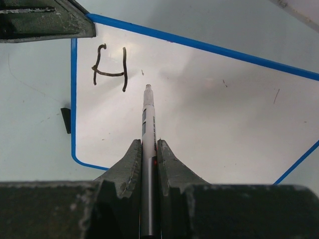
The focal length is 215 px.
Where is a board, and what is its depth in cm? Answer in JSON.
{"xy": [217, 114], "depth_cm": 24.2}
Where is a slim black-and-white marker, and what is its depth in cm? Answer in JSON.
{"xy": [148, 119], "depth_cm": 16.0}
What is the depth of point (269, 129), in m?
0.250
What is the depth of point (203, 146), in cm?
27.5
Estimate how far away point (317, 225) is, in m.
0.030
